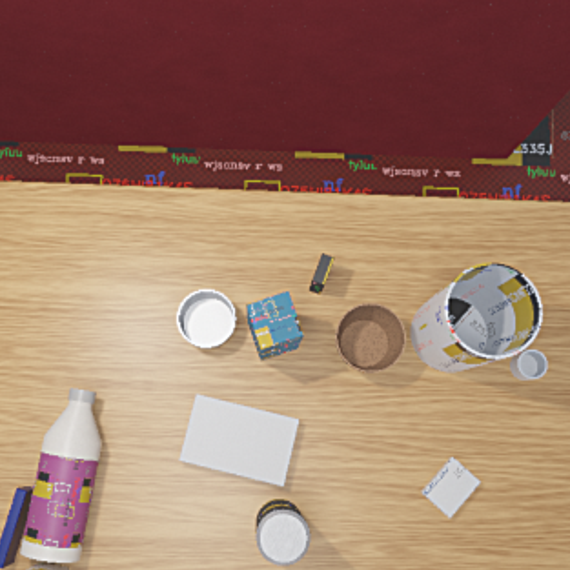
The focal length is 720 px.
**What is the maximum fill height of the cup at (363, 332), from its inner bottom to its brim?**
0.050 m

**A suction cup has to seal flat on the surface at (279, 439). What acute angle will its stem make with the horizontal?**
90°

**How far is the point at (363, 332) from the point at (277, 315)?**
0.153 m

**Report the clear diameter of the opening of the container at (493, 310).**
0.090 m

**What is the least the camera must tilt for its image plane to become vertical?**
78°

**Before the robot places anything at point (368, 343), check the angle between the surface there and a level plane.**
0°

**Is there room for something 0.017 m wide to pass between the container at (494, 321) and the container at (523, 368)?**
yes

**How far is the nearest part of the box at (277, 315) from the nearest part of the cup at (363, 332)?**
0.039 m

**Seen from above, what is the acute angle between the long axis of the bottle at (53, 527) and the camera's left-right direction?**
81°

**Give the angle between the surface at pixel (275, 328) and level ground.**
0°

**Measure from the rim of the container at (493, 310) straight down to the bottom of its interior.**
0.160 m

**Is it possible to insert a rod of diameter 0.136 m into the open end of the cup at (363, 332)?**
no

